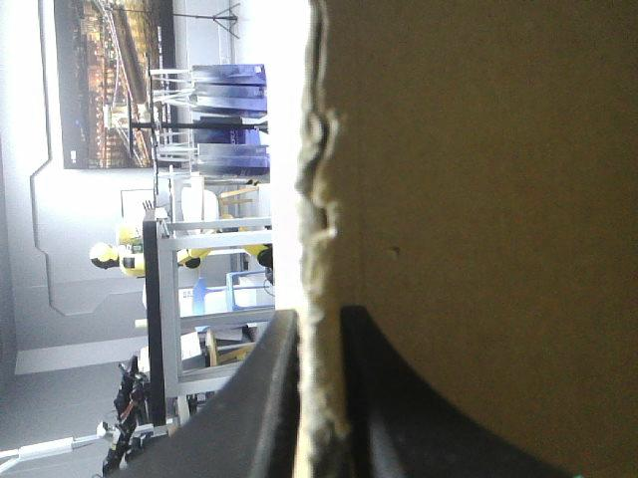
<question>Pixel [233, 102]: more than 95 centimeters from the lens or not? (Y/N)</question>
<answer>Y</answer>
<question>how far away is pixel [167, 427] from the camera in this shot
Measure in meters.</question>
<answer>1.898</answer>
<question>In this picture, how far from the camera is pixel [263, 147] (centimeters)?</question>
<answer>236.0</answer>
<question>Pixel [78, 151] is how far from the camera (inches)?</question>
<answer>179.0</answer>
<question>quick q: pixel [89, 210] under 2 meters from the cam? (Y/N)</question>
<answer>N</answer>
